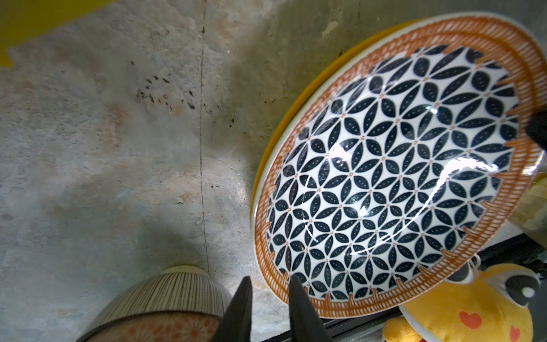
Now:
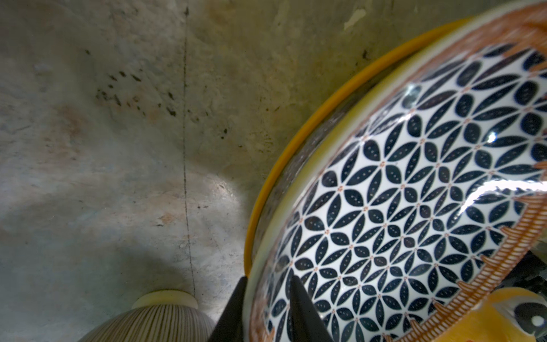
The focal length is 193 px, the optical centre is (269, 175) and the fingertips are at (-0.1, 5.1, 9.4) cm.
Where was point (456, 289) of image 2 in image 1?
[440, 256]
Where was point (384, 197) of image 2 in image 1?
[367, 166]
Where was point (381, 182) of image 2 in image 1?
[363, 153]
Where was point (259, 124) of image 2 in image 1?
[259, 114]
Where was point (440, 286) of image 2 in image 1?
[425, 253]
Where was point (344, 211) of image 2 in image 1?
[333, 174]
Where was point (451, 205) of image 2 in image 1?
[435, 181]
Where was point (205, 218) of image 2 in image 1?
[217, 197]
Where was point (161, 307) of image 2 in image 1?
[181, 274]
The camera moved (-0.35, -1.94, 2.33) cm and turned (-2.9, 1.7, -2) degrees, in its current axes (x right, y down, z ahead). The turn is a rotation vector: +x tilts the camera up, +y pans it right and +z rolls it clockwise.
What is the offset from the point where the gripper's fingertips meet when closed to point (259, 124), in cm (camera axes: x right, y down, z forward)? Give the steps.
Match in image 1: (259, 114)
Lens distortion: small
Corrected for the turn = (259, 114) rotated by (2.9, -1.7, 2) degrees = (255, 103)
Disparity in y = 103 - 124 = -21 px
Pixels from centre = 103 - 175 = -72 px
Depth = (focal length * move down - pixels from centre * move ahead) / disparity = (193 * (-1.94) - (-72) * 2.33) / (-21) = (-374.42 - (-167.76)) / (-21) = -206.66 / (-21) = 9.8 cm
Right of the camera ~ -0.5 cm
Down from the camera ~ -2.4 cm
Offset = (right, down, depth) - fingertips = (-0.5, -2.4, 9.8) - (-0.1, 5.1, 9.4) = (-0.4, -7.5, 0.4) cm
Between the fingers? no
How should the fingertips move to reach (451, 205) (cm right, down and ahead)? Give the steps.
Match in image 1: (435, 181)
Lens distortion: small
Corrected for the turn = (435, 181) rotated by (2.9, -1.7, 2) degrees = (425, 177)
Disparity in y = 177 - 205 = -28 px
Pixels from centre = 177 - 175 = 2 px
Depth = (focal length * move down - pixels from centre * move ahead) / disparity = (193 * (-1.94) - 2 * 2.33) / (-28) = (-374.42 - 4.66) / (-28) = -379.08 / (-28) = 13.5 cm
Right of the camera ~ 12.9 cm
Down from the camera ~ 2.0 cm
Offset = (right, down, depth) - fingertips = (12.9, 2.0, 13.5) - (-0.1, 5.1, 9.4) = (13.0, -3.1, 4.1) cm
Between the fingers? no
